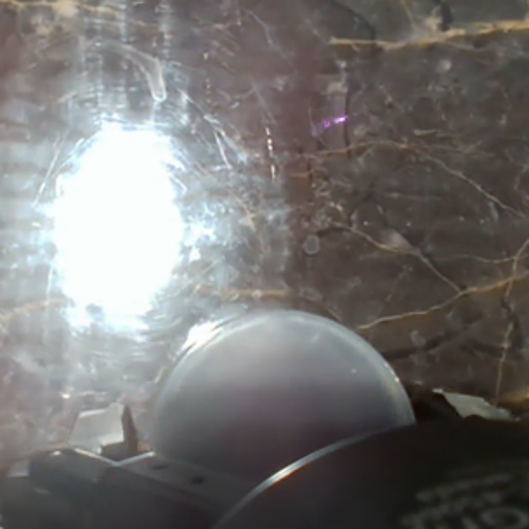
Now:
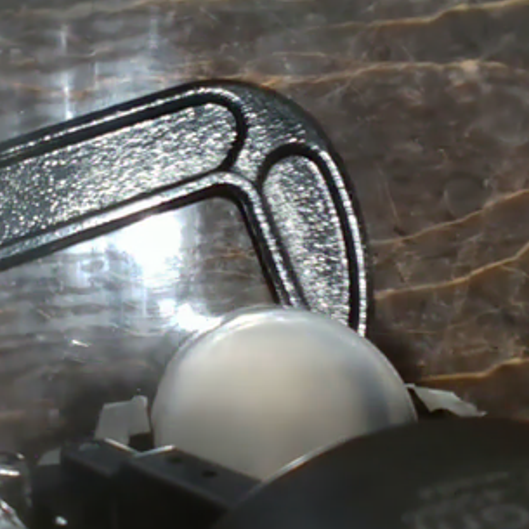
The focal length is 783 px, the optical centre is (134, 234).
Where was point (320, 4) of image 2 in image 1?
out of view
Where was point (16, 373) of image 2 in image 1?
out of view
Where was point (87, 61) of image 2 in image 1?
out of view
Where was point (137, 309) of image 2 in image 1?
out of view
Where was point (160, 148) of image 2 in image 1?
out of view
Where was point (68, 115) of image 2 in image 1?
out of view
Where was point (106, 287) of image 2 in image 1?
out of view
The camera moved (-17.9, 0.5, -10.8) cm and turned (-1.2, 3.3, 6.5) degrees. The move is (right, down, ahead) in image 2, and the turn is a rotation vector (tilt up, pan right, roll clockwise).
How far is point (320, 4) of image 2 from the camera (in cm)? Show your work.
In image 1: out of view, so can't triangulate
Depth: about 32.7 cm
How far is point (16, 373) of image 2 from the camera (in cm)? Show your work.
In image 1: out of view, so can't triangulate
Depth: about 31.1 cm
